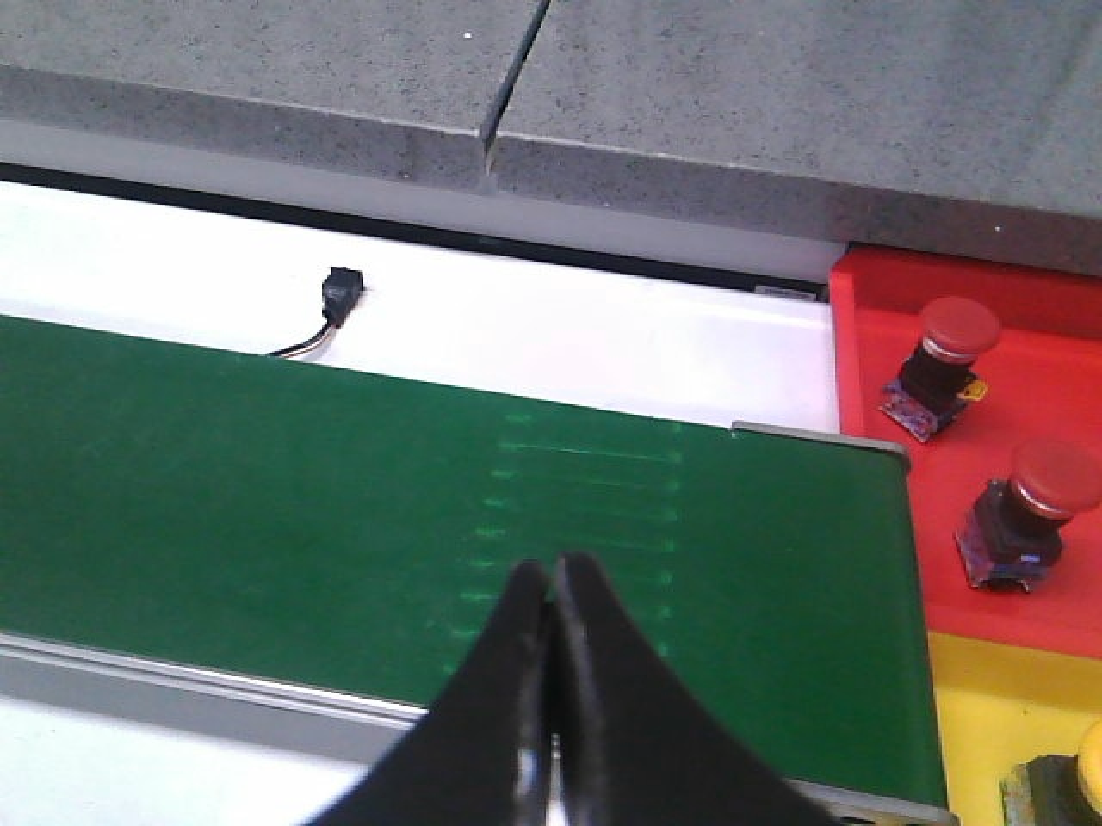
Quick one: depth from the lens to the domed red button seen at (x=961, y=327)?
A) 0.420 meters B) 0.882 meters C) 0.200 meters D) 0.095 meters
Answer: A
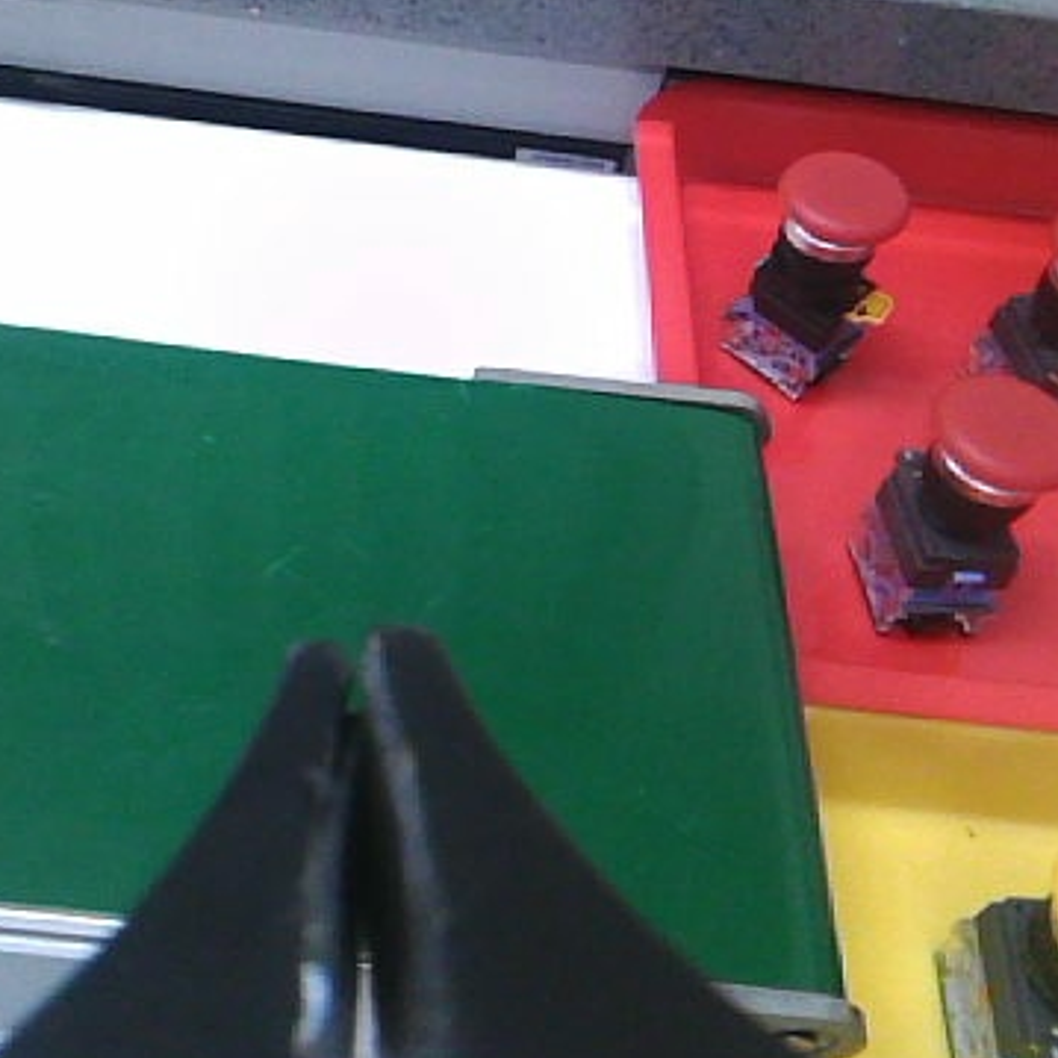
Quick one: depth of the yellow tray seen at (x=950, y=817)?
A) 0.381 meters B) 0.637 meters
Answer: A
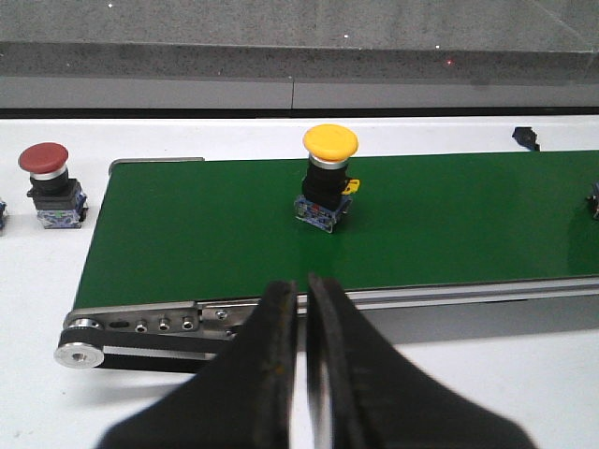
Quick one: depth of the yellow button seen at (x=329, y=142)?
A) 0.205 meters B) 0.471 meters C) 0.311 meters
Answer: C
